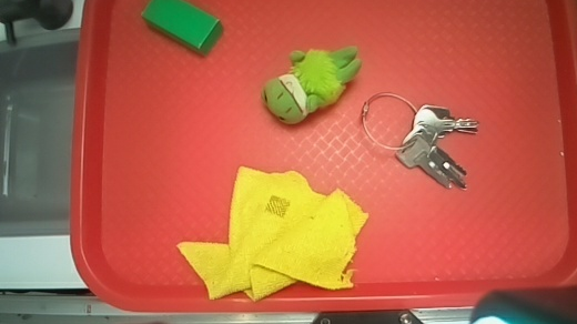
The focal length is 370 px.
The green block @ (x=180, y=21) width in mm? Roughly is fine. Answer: 32
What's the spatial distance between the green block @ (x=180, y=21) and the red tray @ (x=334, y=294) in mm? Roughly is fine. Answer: 242
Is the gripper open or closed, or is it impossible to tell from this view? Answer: Impossible to tell
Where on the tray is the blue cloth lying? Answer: The cloth is yellow, near the bottom edge
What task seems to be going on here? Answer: Small objects on a tray seem to be laid out for picking up or sorting.
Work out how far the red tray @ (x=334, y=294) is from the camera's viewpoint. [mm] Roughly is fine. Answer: 263
